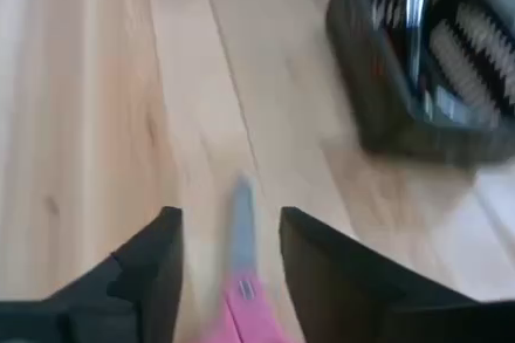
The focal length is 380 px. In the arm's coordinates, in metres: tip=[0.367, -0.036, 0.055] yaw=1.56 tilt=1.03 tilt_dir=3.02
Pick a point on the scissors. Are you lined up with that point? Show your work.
Scissors: pixel (245, 341)
Where the gripper would land if it went straight down: (199, 299)
Error right in the image ≈ 0.018 m
Error up in the image ≈ -0.017 m
Image right, in the arm's axes = (cos(yaw), sin(yaw)) = (cos(1.56), sin(1.56)) = (0.011, 1.000)
Image up, in the arm's axes = (-sin(yaw), cos(yaw)) = (-1.000, 0.011)
Move = error right * image right + error up * image up = 0.018 * (0.011, 1.000) + (-0.017) * (-1.000, 0.011) = (0.017, 0.018) m
Goal = tip + move = (0.367, -0.036) + (0.017, 0.018) = (0.384, -0.018) m
Distance to move = sqrt(0.017^2 + 0.018^2) = 0.025 m
Lined up (within 0.02 m)? 0.025 >= 0.02, so no
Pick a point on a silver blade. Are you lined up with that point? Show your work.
Silver blade: pixel (242, 225)
Where the gripper would land if it went straight down: (199, 299)
Error right in the image ≈ 0.022 m
Error up in the image ≈ 0.036 m
Image right, in the arm's axes = (cos(yaw), sin(yaw)) = (cos(1.56), sin(1.56)) = (0.011, 1.000)
Image up, in the arm's axes = (-sin(yaw), cos(yaw)) = (-1.000, 0.011)
Move = error right * image right + error up * image up = 0.022 * (0.011, 1.000) + 0.036 * (-1.000, 0.011) = (-0.036, 0.022) m
Goal = tip + move = (0.367, -0.036) + (-0.036, 0.022) = (0.331, -0.014) m
Distance to move = sqrt((-0.036)^2 + 0.022^2) = 0.042 m
Lined up (within 0.02 m)? 0.042 >= 0.02, so no
